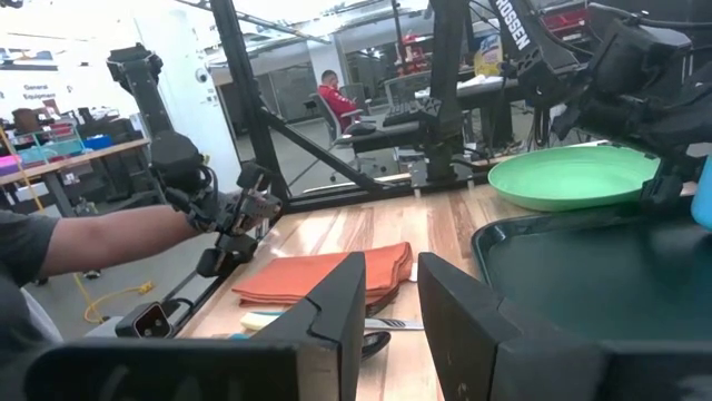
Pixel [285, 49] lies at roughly 172.8 inches from the camera.
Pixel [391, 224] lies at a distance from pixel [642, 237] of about 14.0 inches.
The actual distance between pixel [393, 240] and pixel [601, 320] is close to 12.2 inches.
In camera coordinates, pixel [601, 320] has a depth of 12.6 inches.
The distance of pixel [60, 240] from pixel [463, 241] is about 23.1 inches.
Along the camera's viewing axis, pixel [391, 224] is 25.4 inches out.
